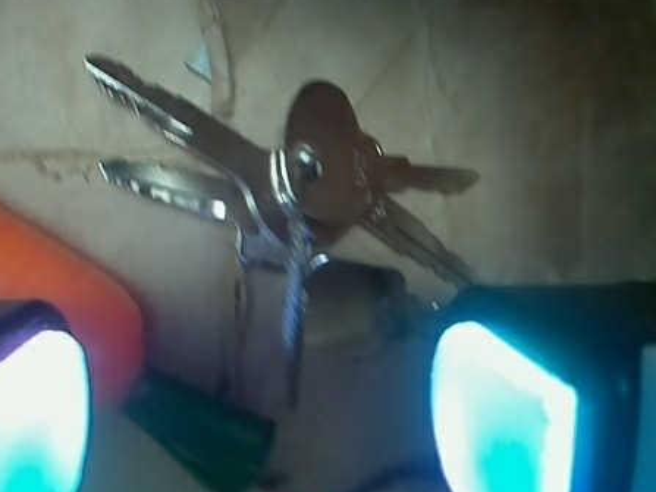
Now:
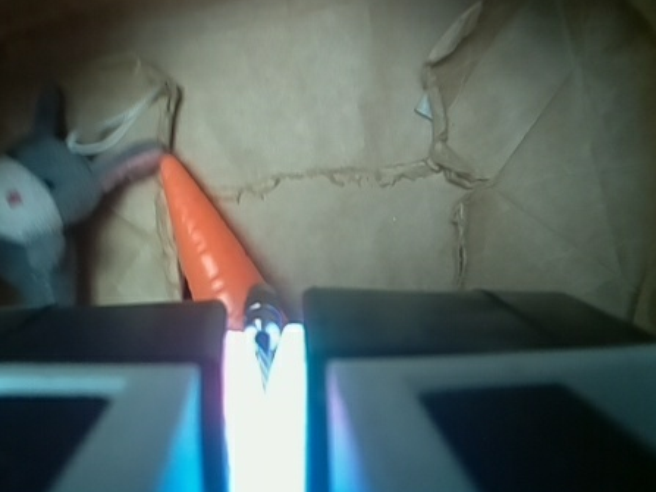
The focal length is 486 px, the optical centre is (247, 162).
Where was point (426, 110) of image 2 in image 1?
[203, 67]
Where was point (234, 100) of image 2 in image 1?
out of view
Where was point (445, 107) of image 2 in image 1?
[231, 63]
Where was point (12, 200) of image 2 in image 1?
out of view
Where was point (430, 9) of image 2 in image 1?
out of view
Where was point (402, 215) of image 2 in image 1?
[157, 232]
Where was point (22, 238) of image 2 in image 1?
out of view
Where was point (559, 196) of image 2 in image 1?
[387, 208]
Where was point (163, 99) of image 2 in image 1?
out of view
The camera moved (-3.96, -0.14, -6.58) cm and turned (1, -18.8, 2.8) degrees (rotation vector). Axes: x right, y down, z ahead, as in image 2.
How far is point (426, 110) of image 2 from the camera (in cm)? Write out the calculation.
In image 1: (203, 67)
Lens distortion: small
Without the rotation = (203, 67) rotated by (-1, 18.8, -2.8) degrees = (360, 72)
Parallax in x = 360 − 426 = -66 px
Pixels from centre = 360 − 247 = 113 px
Depth = (focal length × move right − pixels from centre × move ahead) / parallax = (486 × (-3.96) − 113 × (-6.58)) / (-66) = (-1924.56 − (-743.54)) / (-66) = -1181.02 / (-66) = 17.9 cm
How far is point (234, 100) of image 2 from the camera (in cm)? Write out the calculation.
In image 1: out of view, so can't triangulate
Depth by eye ≈ 18.4 cm
